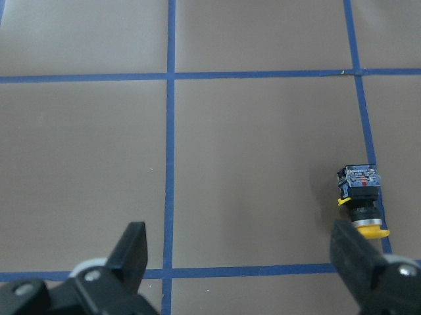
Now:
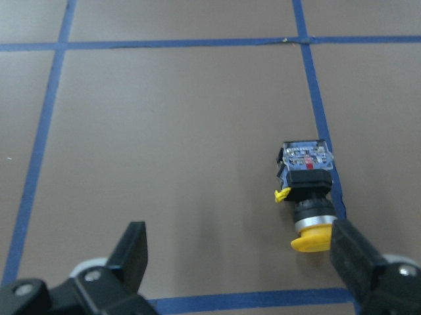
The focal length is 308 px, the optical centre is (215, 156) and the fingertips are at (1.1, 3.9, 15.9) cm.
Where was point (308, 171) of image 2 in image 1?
[363, 187]
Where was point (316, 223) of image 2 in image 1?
[367, 224]
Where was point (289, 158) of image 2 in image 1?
[350, 177]
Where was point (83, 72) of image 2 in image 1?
[191, 99]
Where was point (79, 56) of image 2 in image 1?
[185, 85]
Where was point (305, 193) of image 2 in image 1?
[361, 202]
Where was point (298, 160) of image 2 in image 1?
[357, 179]
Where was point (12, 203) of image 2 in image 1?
[160, 201]
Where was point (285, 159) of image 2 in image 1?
[348, 178]
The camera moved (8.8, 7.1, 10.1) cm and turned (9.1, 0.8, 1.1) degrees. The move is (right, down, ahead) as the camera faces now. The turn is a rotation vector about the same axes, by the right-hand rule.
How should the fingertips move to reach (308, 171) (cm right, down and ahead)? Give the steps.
Same point in image 1: (363, 187)
Lens distortion: small
Without the rotation = (363, 187) rotated by (-9.1, -0.8, -1.1) degrees = (363, 234)
Parallax in y = 234 - 171 = 63 px
Pixels from centre = 234 - 156 = 78 px
Depth = (focal length × move down - pixels from centre × move ahead) / parallax = (308 × 7.1 - 78 × 10.1) / 63 = (2186.8 - 787.8) / 63 = 1399 / 63 = 22.2 cm
Right of the camera = (x - centre x) × depth / focal length = (308 - 215) × 22.2 / 308 = 6.7 cm
Down from the camera = (y - centre y) × depth / focal length = (171 - 156) × 22.2 / 308 = 1.1 cm
Offset = (right, down, depth) - fingertips = (6.7, 1.1, 22.2) - (1.1, 3.9, 15.9) = (5.6, -2.8, 6.3) cm
Between the fingers? no
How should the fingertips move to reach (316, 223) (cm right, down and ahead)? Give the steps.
Same point in image 1: (367, 224)
Lens distortion: small
Without the rotation = (367, 224) rotated by (-9.1, -0.8, -1.1) degrees = (371, 274)
Parallax in x = 371 - 316 = 55 px
Pixels from centre = 371 - 215 = 156 px
Depth = (focal length × move right - pixels from centre × move ahead) / parallax = (308 × 8.8 - 156 × 10.1) / 55 = (2710.4 - 1575.6) / 55 = 1134.8 / 55 = 20.6 cm
Right of the camera = (x - centre x) × depth / focal length = (316 - 215) × 20.6 / 308 = 6.8 cm
Down from the camera = (y - centre y) × depth / focal length = (223 - 156) × 20.6 / 308 = 4.5 cm
Offset = (right, down, depth) - fingertips = (6.8, 4.5, 20.6) - (1.1, 3.9, 15.9) = (5.7, 0.6, 4.7) cm
Between the fingers? no
